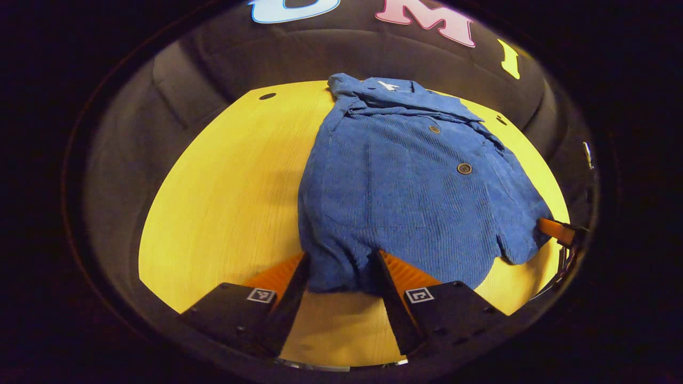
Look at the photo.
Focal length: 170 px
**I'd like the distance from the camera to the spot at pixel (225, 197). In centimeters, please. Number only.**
20.0

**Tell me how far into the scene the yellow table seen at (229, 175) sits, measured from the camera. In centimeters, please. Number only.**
22.3

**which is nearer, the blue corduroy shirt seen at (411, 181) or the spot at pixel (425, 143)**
blue corduroy shirt seen at (411, 181)

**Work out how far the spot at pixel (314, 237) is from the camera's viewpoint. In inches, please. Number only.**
6.0

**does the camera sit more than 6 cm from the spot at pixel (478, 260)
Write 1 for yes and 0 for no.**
1

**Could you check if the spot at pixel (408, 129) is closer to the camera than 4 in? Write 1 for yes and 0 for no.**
0

